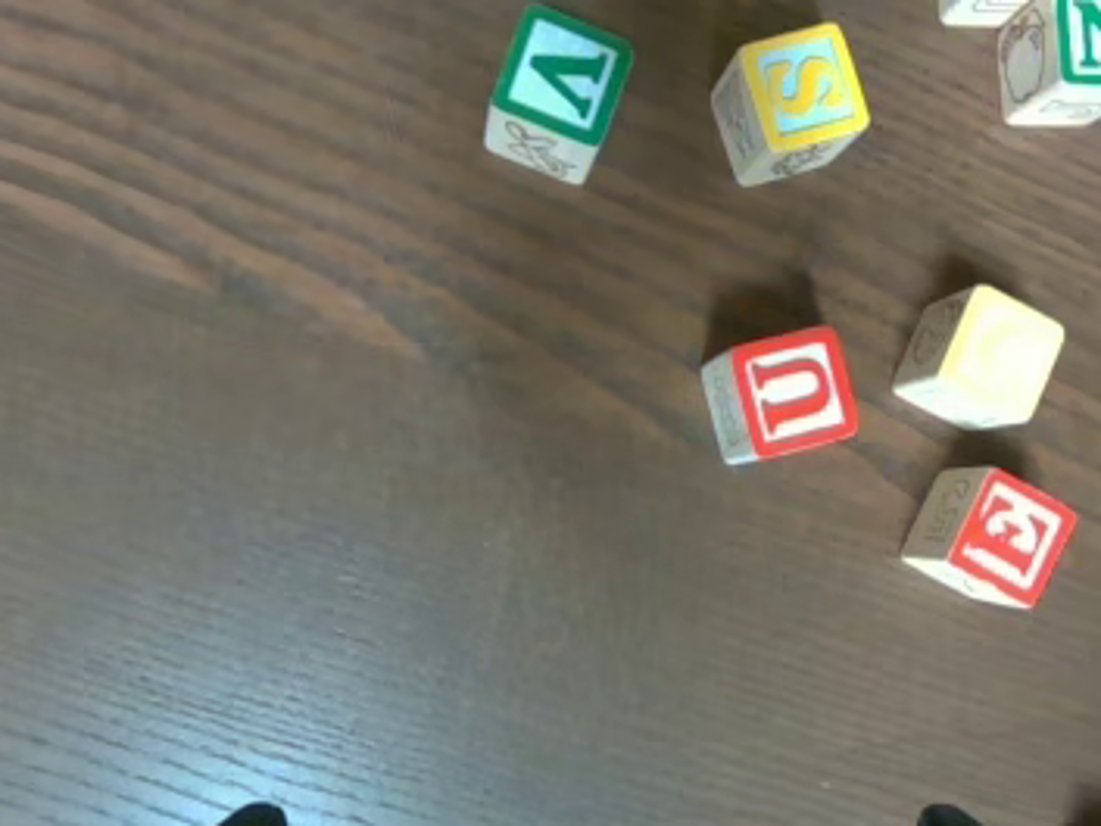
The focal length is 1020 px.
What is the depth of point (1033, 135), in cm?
31.1
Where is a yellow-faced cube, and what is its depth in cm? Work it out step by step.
Position in the image: (787, 88)
Edge pixels: (718, 125), (859, 85)
Span in pixels = √((859 − 718)² + (125 − 85)²) = 147 px
Real span ≈ 4.0 cm
Distance from the camera = focal length × real span / span in pixels = 1020 × 4.0 / 147 = 27.8 cm
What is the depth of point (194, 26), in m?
0.276
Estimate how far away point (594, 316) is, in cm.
29.1
